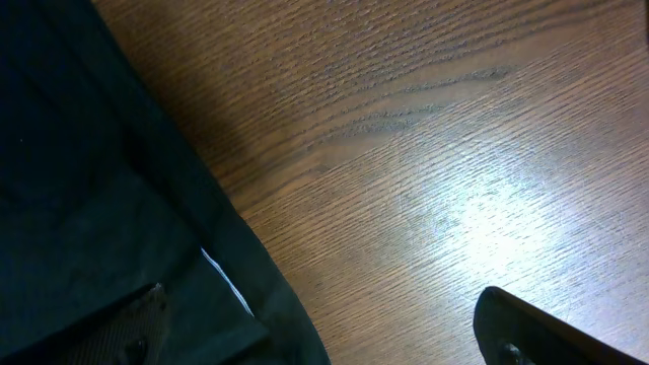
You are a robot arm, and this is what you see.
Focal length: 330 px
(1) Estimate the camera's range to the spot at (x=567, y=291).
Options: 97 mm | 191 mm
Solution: 191 mm
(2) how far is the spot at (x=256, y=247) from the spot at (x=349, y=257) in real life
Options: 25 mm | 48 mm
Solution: 48 mm
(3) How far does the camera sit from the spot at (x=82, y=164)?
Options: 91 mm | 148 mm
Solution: 148 mm
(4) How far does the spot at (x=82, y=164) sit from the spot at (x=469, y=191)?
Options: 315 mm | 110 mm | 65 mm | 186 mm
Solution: 186 mm
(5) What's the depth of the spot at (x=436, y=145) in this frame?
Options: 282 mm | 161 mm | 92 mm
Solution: 161 mm
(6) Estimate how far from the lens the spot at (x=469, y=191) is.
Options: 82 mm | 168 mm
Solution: 168 mm
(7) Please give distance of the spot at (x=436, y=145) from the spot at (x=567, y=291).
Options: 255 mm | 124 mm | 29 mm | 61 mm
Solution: 124 mm
